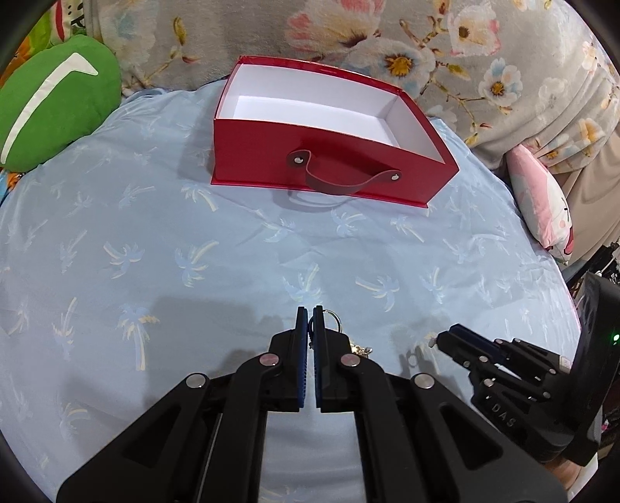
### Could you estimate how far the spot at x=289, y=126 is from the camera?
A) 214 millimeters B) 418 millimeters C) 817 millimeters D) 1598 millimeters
A)

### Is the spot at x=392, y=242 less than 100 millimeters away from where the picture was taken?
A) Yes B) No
B)

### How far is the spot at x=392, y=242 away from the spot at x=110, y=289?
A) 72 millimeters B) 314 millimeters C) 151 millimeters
B)

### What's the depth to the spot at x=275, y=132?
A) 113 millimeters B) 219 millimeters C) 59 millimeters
B)

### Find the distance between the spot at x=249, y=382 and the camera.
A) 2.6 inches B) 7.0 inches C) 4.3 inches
A)

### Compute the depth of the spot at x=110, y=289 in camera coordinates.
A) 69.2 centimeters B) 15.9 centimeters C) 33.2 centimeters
B)

